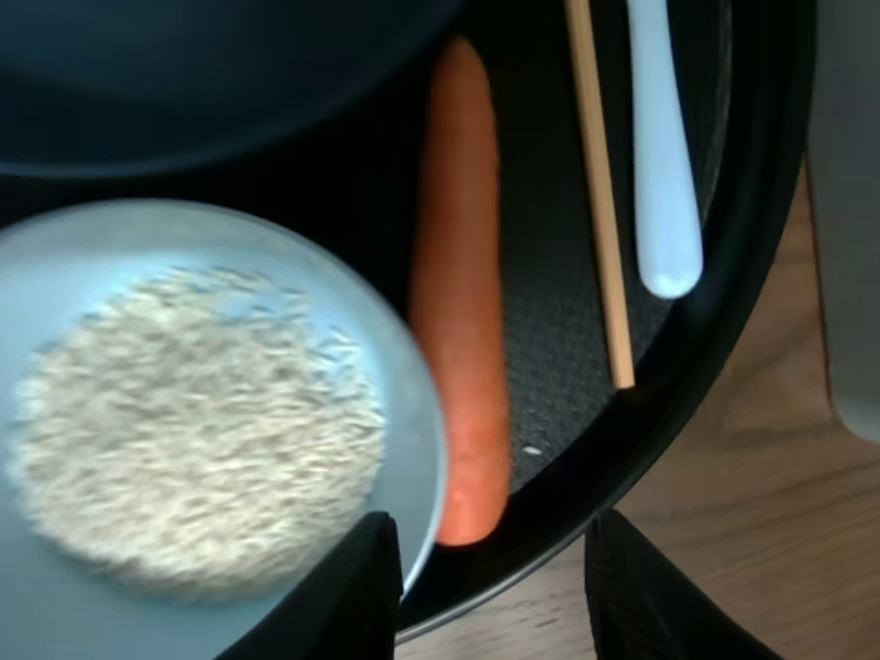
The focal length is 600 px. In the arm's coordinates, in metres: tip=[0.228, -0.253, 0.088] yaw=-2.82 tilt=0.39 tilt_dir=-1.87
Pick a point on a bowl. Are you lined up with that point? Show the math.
Bowl: pixel (2, 598)
Going straight down, the gripper lands at: (430, 412)
Gap right in the picture ≈ -0.107 m
Gap up in the picture ≈ -0.039 m
Picture right, in the arm's axes = (cos(yaw), sin(yaw)) = (cos(-2.82), sin(-2.82)) = (-0.949, -0.316)
Picture up, in the arm's axes = (-sin(yaw), cos(yaw)) = (0.316, -0.949)
Move = gap right · picture right + gap up · picture up = -0.107 · (-0.949, -0.316) + (-0.039) · (0.316, -0.949) = (0.089, 0.071) m
Target = tip + move = (0.228, -0.253) + (0.089, 0.071) = (0.317, -0.182) m
Distance to move = √(0.089² + 0.071²) = 0.114 m
Lined up (within 0.02 m)? 0.114 ≥ 0.02, so no
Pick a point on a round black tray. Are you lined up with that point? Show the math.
Round black tray: pixel (329, 182)
Going straight down, the gripper lands at: (430, 412)
Gap right in the picture ≈ -0.027 m
Gap up in the picture ≈ 0.065 m
Picture right, in the arm's axes = (cos(yaw), sin(yaw)) = (cos(-2.82), sin(-2.82)) = (-0.949, -0.316)
Picture up, in the arm's axes = (-sin(yaw), cos(yaw)) = (0.316, -0.949)
Move = gap right · picture right + gap up · picture up = -0.027 · (-0.949, -0.316) + 0.065 · (0.316, -0.949) = (0.046, -0.053) m
Target = tip + move = (0.228, -0.253) + (0.046, -0.053) = (0.274, -0.306) m
Distance to move = √(0.046² + (-0.053)²) = 0.070 m
Lined up (within 0.02 m)? 0.070 ≥ 0.02, so no
